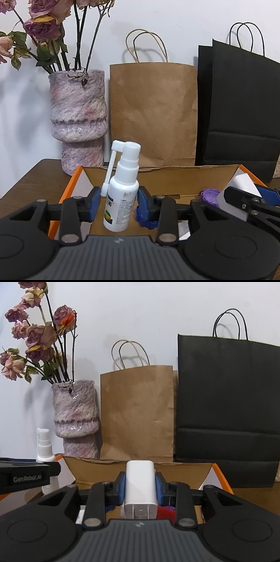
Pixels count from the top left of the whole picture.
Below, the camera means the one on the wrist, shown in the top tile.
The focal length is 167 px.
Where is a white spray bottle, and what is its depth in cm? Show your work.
Pixel: (122, 196)
Opposite edges: (108, 185), (138, 188)
Span in the image = sqrt((138 - 108)**2 + (188 - 185)**2) = 30 px
Real span ~ 2.6 cm
Depth = focal length * real span / span in the image = 167 * 2.6 / 30 = 14.5 cm
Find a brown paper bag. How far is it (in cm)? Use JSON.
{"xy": [152, 111], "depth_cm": 35.6}
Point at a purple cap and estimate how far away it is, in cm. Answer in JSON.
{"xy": [209, 195], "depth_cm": 27.6}
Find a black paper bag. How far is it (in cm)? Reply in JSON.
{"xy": [241, 111], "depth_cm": 28.6}
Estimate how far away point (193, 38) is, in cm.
33.3
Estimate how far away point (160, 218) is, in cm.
7.7
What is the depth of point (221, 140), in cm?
31.2
